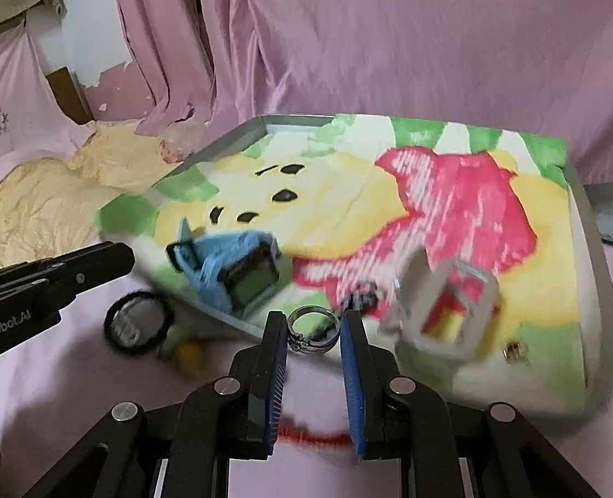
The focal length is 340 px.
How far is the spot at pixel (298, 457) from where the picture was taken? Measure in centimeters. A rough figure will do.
Around 14 cm.
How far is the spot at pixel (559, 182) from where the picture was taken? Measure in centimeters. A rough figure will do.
Around 23 cm.
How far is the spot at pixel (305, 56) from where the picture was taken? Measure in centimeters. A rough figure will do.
Around 83 cm.
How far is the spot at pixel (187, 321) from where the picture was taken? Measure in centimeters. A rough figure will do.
Around 21 cm.
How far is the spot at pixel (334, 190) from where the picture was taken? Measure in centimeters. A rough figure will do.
Around 29 cm.
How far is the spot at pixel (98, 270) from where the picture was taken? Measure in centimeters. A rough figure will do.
Around 15 cm.
